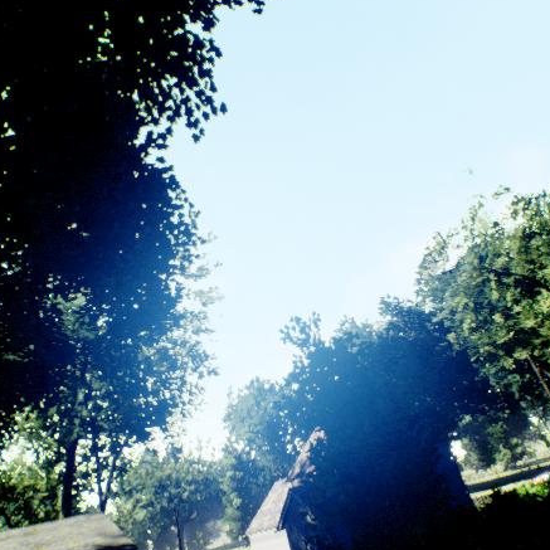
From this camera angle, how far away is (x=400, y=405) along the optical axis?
30.5 ft

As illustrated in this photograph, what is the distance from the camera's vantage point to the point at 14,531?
17844 mm

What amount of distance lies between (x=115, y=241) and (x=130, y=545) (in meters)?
12.1

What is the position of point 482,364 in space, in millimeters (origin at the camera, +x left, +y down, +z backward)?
(-33820, 14794, -64265)

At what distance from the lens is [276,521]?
37.3 m

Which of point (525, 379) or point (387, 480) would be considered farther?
point (525, 379)

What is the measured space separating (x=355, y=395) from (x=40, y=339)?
43.2 ft

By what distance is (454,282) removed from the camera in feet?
224

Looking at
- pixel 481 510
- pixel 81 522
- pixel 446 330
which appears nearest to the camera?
pixel 481 510

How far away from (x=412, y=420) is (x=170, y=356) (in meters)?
27.6

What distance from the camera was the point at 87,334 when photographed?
20.5m

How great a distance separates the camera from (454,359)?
2792 inches

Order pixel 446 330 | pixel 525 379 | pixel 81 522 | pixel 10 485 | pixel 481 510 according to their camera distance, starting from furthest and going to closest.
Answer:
pixel 446 330, pixel 525 379, pixel 10 485, pixel 81 522, pixel 481 510

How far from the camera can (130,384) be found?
48.1ft

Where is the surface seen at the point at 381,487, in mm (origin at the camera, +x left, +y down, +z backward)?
(-2449, 4879, -8746)

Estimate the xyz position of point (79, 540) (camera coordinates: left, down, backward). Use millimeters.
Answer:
(8329, 11387, -16180)

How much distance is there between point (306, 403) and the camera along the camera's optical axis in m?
11.0

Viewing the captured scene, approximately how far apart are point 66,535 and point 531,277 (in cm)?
3326

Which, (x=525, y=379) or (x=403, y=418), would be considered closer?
(x=403, y=418)

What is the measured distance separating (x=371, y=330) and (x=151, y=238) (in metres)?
64.8

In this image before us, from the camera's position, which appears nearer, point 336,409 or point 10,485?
point 336,409

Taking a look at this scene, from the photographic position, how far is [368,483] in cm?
886

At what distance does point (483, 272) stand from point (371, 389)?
2680cm
